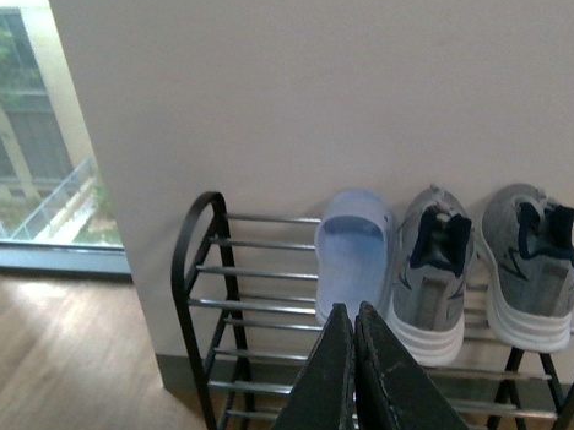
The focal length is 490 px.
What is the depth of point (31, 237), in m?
1.465
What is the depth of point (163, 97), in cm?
64.6
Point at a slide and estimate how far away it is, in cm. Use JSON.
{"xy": [351, 256], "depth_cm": 60.0}
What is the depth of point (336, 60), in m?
0.597
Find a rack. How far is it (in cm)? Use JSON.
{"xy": [198, 265], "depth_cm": 62.6}
